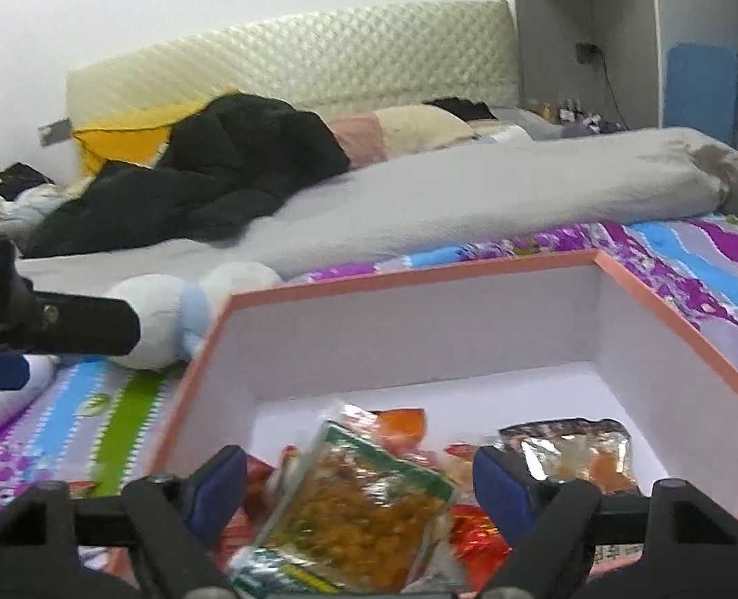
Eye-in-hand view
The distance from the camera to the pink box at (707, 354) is 26.3 cm.
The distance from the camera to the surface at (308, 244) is 66.3 cm.
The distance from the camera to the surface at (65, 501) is 7.2 cm.
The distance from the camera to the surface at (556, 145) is 94.9 cm.
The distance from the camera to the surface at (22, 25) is 154.6 cm.
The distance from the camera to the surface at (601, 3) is 169.1 cm.
